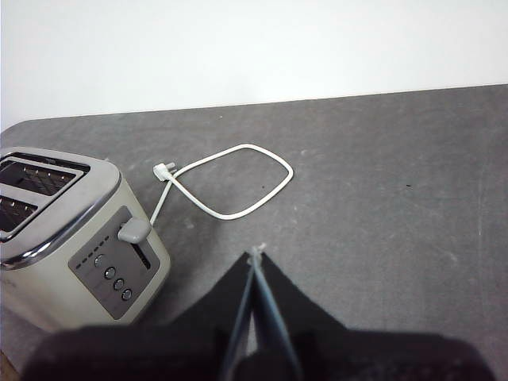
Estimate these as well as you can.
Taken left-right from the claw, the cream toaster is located 178 mm left.
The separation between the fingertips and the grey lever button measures 282 mm.
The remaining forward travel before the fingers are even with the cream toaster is 184 mm.
